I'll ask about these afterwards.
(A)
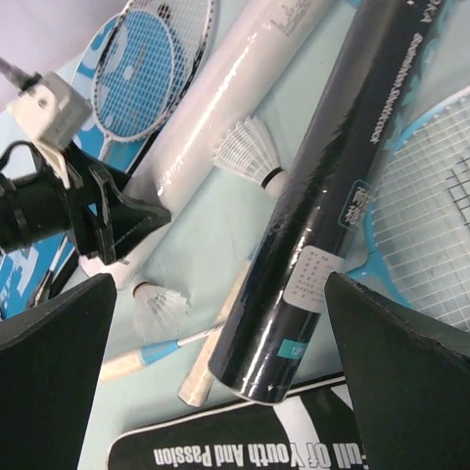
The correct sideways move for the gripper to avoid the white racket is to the right.
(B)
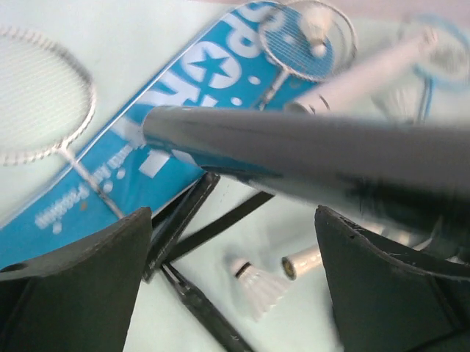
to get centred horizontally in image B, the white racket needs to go right.
